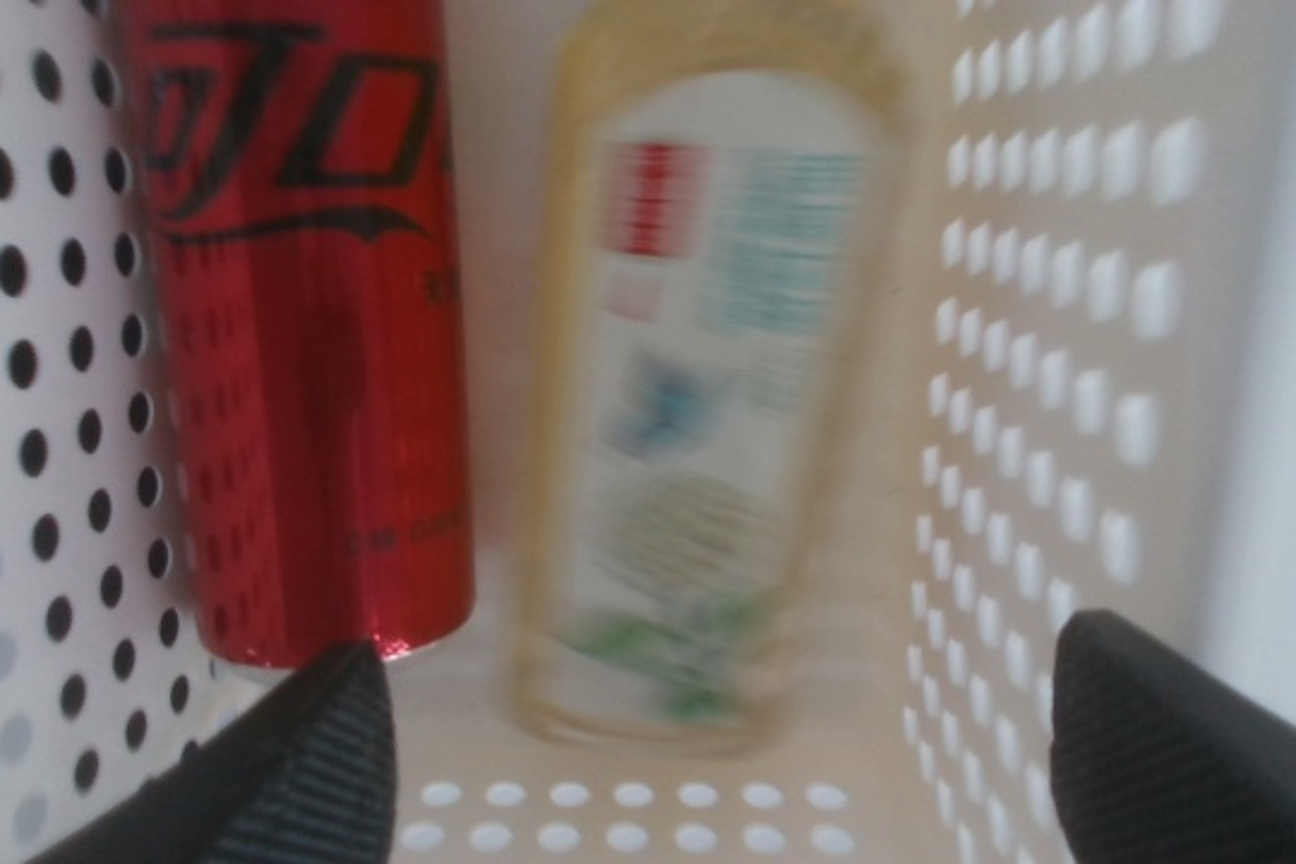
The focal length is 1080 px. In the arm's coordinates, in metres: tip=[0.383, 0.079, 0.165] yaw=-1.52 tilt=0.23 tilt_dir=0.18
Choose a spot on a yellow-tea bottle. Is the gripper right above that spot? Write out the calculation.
Yellow-tea bottle: pixel (709, 382)
Going straight down, the gripper lands at: (737, 497)
Gap right in the image ~ -0.005 m
Gap up in the image ~ 0.024 m
Image right, in the arm's axes = (cos(yaw), sin(yaw)) = (cos(-1.52), sin(-1.52)) = (0.051, -0.999)
Image up, in the arm's axes = (-sin(yaw), cos(yaw)) = (0.999, 0.051)
Move = gap right * image right + gap up * image up = -0.005 * (0.051, -0.999) + 0.024 * (0.999, 0.051) = (0.024, 0.006) m
Goal = tip + move = (0.383, 0.079) + (0.024, 0.006) = (0.407, 0.085) m
Length of the move = sqrt(0.024**2 + 0.006**2) = 0.025 m
Lined up (within 0.02 m)? 0.025 >= 0.02, so no
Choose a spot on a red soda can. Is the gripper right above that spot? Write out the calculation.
Red soda can: pixel (301, 313)
Going straight down, the gripper lands at: (737, 497)
Gap right in the image ~ -0.076 m
Gap up in the image ~ 0.042 m
Image right, in the arm's axes = (cos(yaw), sin(yaw)) = (cos(-1.52), sin(-1.52)) = (0.051, -0.999)
Image up, in the arm's axes = (-sin(yaw), cos(yaw)) = (0.999, 0.051)
Move = gap right * image right + gap up * image up = -0.076 * (0.051, -0.999) + 0.042 * (0.999, 0.051) = (0.038, 0.078) m
Goal = tip + move = (0.383, 0.079) + (0.038, 0.078) = (0.421, 0.157) m
Length of the move = sqrt(0.038**2 + 0.078**2) = 0.087 m
Lined up (within 0.02 m)? 0.087 >= 0.02, so no
